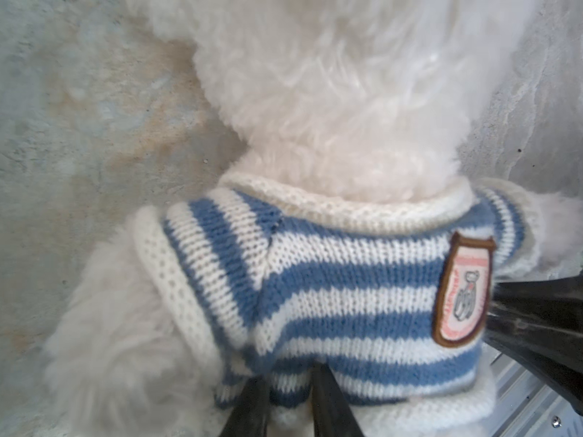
**The spot at pixel 566,342 or the spot at pixel 232,418: which one is farther away from the camera?
Options: the spot at pixel 566,342 | the spot at pixel 232,418**
the spot at pixel 566,342

**Between the shirt located at 330,288 and the spot at pixel 83,39, which is further from where the shot was taken?
Options: the spot at pixel 83,39 | the shirt located at 330,288**
the spot at pixel 83,39

**So how far away from us is the spot at pixel 500,132 in this picture?
Options: 136 millimetres | 211 millimetres**
211 millimetres

**At what distance from the camera does the spot at pixel 302,354 appear?
Options: 74 millimetres | 143 millimetres**
74 millimetres

**Is the spot at pixel 497,219 more remote from the camera than the spot at pixel 317,343?
Options: No | Yes**
Yes

**What distance separates the spot at pixel 497,219 from the shirt located at 330,288?
Options: 75 millimetres | 157 millimetres**
75 millimetres

